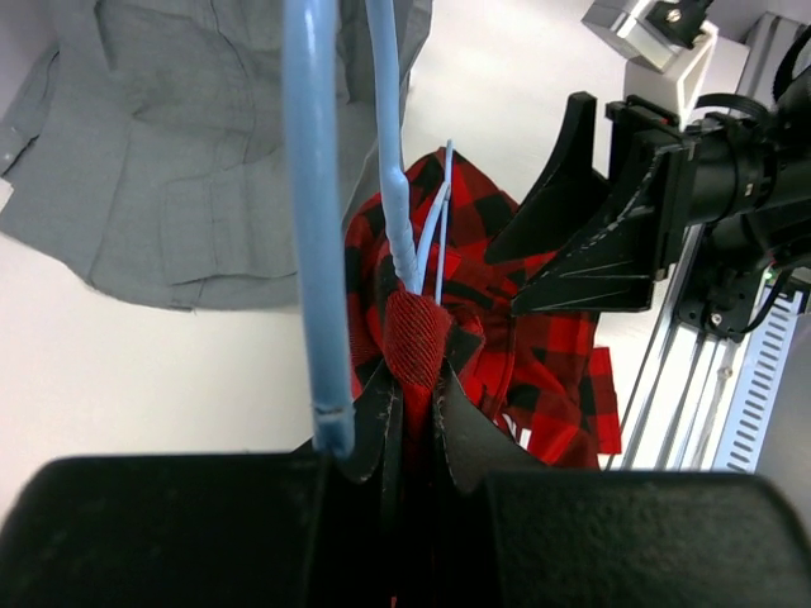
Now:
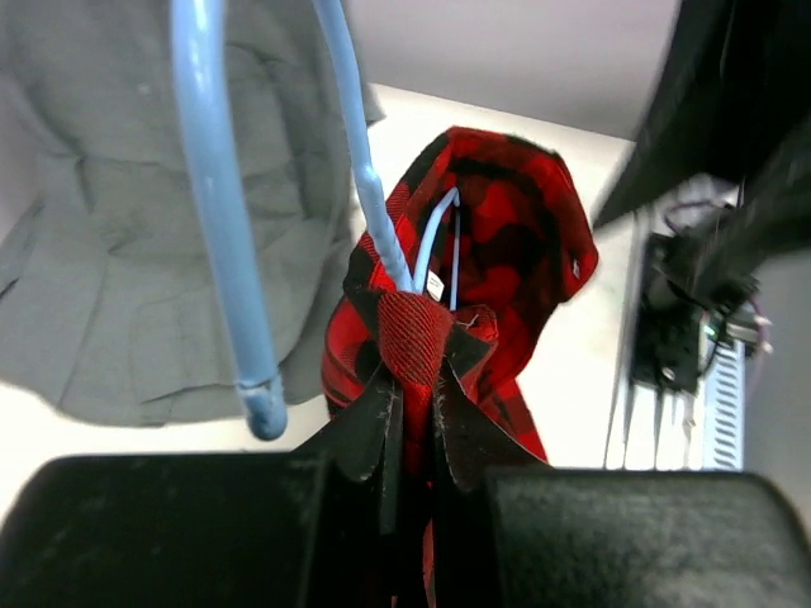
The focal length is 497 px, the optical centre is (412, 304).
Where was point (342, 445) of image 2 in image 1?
on the gripper
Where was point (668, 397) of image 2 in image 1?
[710, 342]
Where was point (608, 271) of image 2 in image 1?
hidden
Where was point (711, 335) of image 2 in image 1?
[770, 281]
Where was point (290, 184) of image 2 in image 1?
[338, 60]
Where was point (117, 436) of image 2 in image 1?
[147, 315]
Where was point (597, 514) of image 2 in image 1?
on the gripper
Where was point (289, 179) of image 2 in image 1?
[337, 53]
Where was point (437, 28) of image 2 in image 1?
out of view
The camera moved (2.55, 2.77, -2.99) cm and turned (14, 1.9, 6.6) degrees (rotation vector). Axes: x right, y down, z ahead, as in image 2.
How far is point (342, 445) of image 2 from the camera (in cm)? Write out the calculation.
Same point in image 1: it moves with the camera, so can't triangulate
Depth ≈ 8.3 cm
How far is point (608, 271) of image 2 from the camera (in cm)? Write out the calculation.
Same point in image 1: hidden, so can't triangulate
Depth ≈ 59.1 cm
